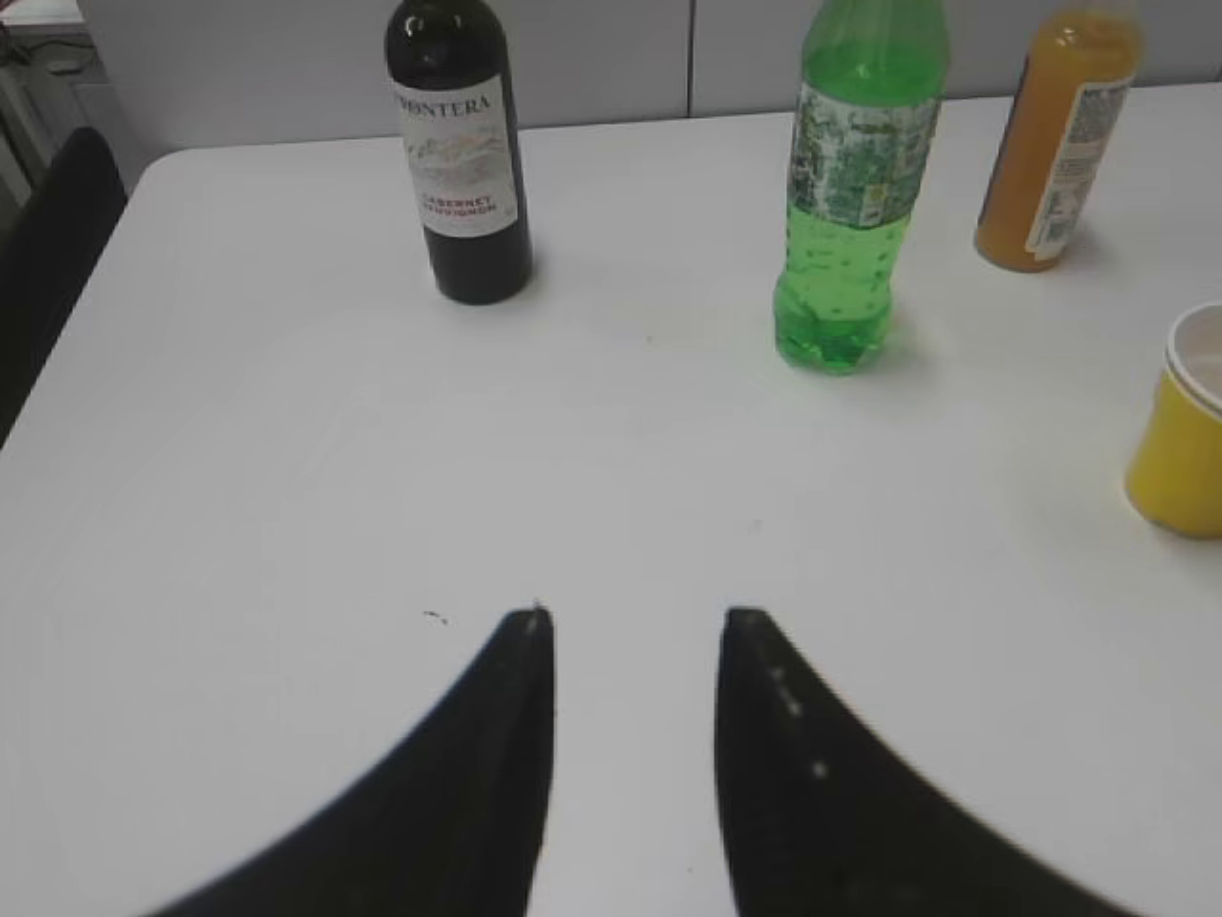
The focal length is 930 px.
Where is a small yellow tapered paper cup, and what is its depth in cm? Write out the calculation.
Location: (1180, 430)
Opposite edges: (1173, 323), (1173, 532)
Size in pixels = 532 - 323 = 209 px
Real size ≈ 9.6 cm
Depth = focal length * real size / size in pixels = 930 * 9.6 / 209 = 42.7 cm
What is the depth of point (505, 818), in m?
0.08
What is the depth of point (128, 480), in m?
0.46
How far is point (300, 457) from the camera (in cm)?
47.3
